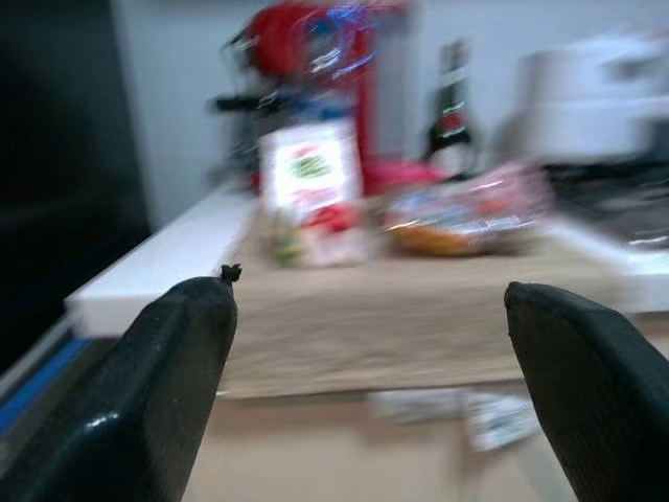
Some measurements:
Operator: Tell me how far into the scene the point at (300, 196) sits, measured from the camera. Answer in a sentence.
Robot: It's about 37.2 centimetres away.
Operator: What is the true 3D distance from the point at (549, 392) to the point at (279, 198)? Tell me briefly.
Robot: approx 31.5 centimetres
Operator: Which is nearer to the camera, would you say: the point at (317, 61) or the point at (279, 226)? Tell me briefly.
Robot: Looks like the point at (279, 226).
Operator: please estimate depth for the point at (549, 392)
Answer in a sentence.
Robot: It's roughly 8.2 centimetres from the lens.
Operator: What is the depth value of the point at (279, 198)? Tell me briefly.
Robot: 37.3 centimetres from the camera.
